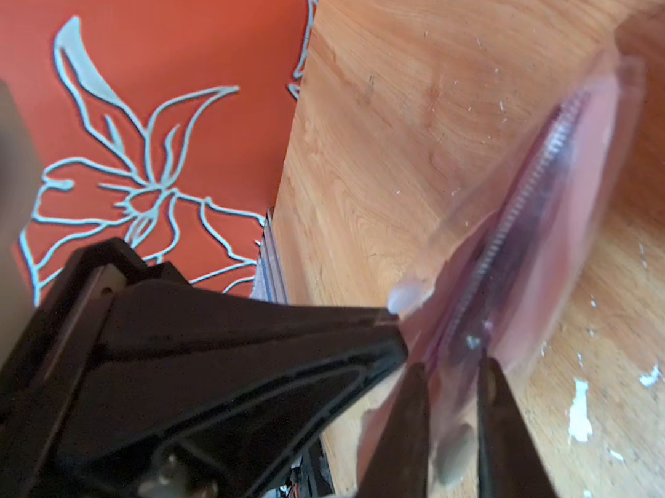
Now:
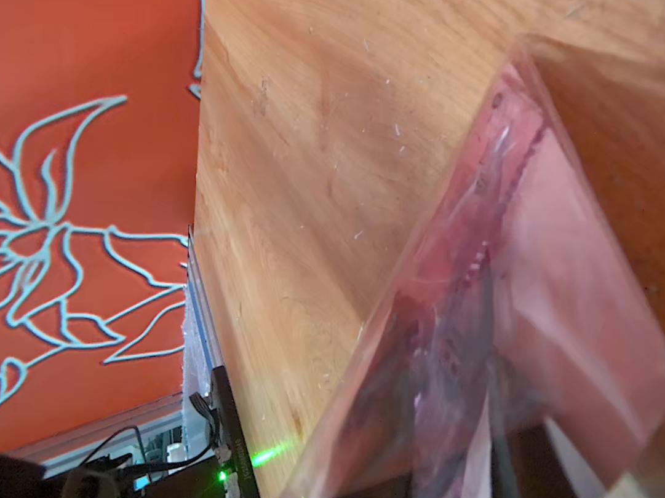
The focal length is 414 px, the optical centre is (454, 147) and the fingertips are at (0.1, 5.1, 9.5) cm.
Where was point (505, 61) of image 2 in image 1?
[600, 50]
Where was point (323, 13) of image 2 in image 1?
[440, 20]
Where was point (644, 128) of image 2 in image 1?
out of view
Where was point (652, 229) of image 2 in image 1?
out of view
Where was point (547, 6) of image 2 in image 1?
[636, 11]
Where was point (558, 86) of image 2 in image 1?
[640, 65]
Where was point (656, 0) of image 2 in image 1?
out of view
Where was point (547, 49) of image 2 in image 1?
[634, 40]
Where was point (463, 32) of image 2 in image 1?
[566, 31]
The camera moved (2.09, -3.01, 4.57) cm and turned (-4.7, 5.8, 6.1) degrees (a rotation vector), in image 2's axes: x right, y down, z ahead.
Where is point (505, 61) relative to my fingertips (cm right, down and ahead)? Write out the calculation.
Same point in image 1: (600, 50)
Lens distortion: small
Corrected for the turn = (600, 50) rotated by (4.7, -5.8, -6.1) degrees = (545, 4)
Shift in y = 4 − 61 = -57 px
Pixels from centre = 4 − 147 = -143 px
Depth = (focal length × move down − pixels from centre × move ahead) / shift = (414 × (-3.01) − (-143) × 4.57) / (-57) = (-1246.14 − (-653.51)) / (-57) = -592.63 / (-57) = 10.4 cm
Right of the camera ≈ 1.3 cm
Down from the camera ≈ -2.0 cm
From the fingertips = (right, down, depth) − fingertips = (1.3, -2.0, 10.4) − (0.1, 5.1, 9.5) = (1.2, -7.1, 0.9) cm
Between the fingers? no
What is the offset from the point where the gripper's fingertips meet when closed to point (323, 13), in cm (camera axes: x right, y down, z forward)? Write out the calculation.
Same point in image 1: (440, 20)
Lens distortion: small
Corrected for the turn = (440, 20) rotated by (4.7, -5.8, -6.1) degrees = (381, -15)
Shift in x = 381 − 323 = 58 px
Pixels from centre = 381 − 454 = -73 px
Depth = (focal length × move right − pixels from centre × move ahead) / shift = (414 × 2.09 − (-73) × 4.57) / 58 = (865.26 − (-333.61)) / 58 = 1198.87 / 58 = 20.7 cm
Right of the camera ≈ -6.5 cm
Down from the camera ≈ -6.3 cm
From the fingertips = (right, down, depth) − fingertips = (-6.5, -6.3, 20.7) − (0.1, 5.1, 9.5) = (-6.6, -11.4, 11.2) cm
Between the fingers? no
